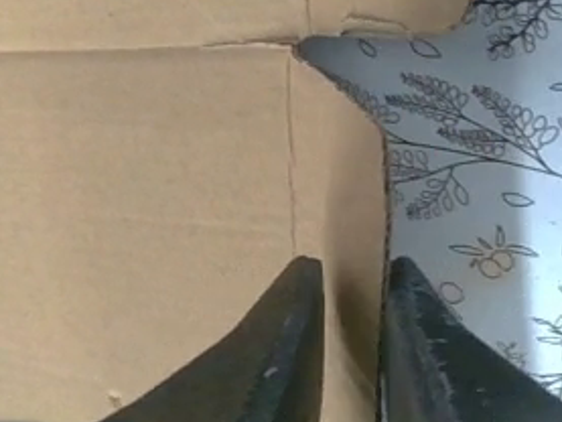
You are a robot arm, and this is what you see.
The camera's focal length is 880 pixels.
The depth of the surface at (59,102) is 219 mm.
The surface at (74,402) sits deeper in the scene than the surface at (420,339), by 142 mm.
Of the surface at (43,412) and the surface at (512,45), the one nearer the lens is the surface at (512,45).
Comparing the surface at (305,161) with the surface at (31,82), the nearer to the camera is the surface at (305,161).
